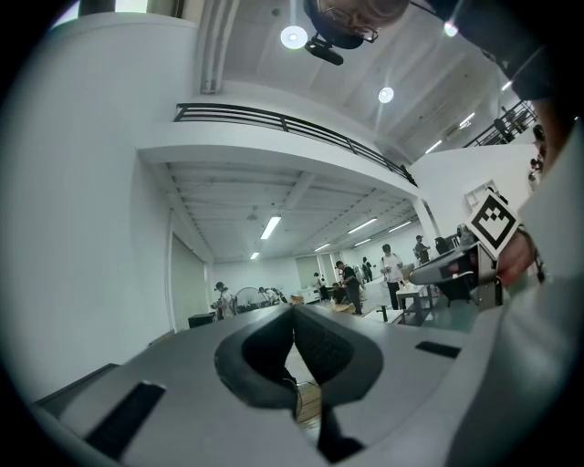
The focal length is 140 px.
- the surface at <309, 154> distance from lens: 4.9 feet
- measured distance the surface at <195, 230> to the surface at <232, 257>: 7.4 feet
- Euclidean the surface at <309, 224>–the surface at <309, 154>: 8.6 feet
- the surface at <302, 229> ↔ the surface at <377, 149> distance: 11.8 feet
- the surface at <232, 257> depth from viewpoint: 15.9 feet
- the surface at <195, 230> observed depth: 9.2 feet
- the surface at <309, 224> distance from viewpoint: 13.2 feet
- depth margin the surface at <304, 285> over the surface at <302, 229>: 4.1 feet
